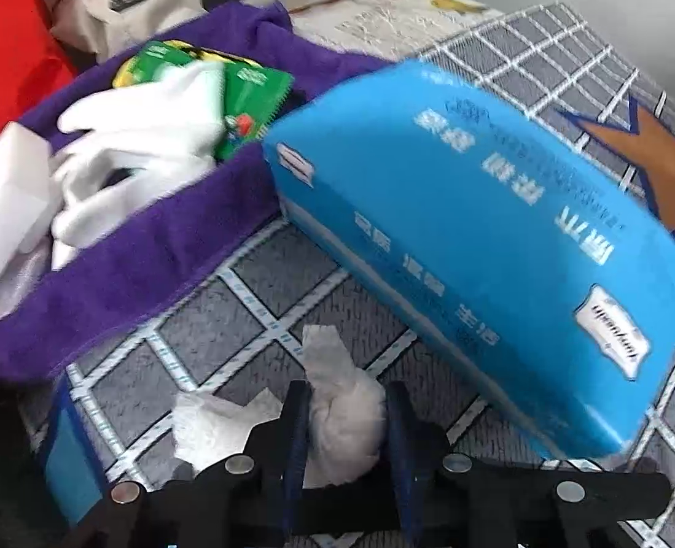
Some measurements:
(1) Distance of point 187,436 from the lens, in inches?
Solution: 4.9 inches
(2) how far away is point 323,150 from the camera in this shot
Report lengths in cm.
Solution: 12.1 centimeters
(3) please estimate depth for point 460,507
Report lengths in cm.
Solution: 6.4 centimeters
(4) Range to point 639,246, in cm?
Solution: 9.6 centimeters
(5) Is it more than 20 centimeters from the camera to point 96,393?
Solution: no
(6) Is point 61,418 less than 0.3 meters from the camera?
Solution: yes
